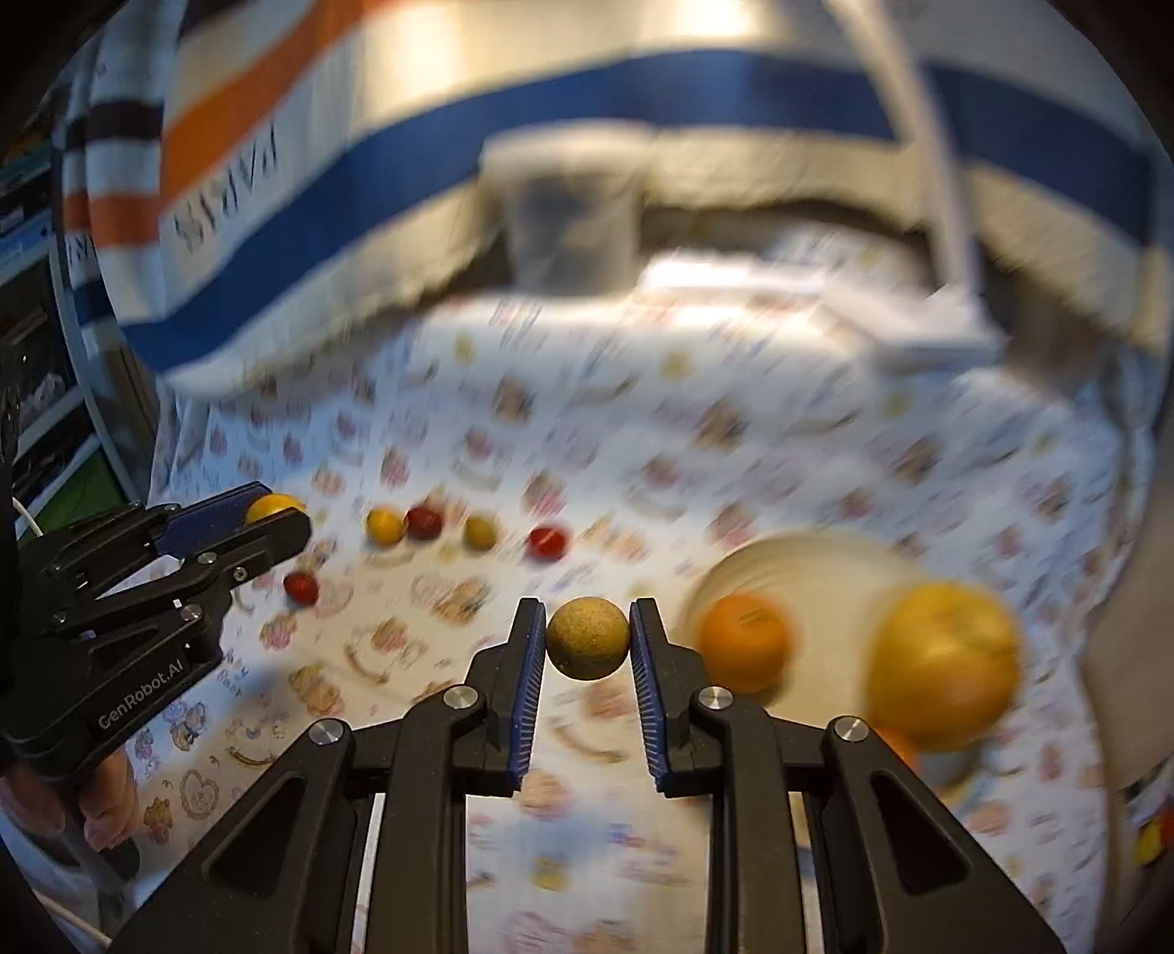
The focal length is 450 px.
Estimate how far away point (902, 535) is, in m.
0.254
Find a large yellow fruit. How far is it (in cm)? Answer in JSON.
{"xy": [943, 665], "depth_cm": 13.0}
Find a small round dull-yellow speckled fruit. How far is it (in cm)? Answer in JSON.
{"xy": [588, 637], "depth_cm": 11.0}
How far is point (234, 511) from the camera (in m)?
0.142
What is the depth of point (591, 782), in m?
0.176
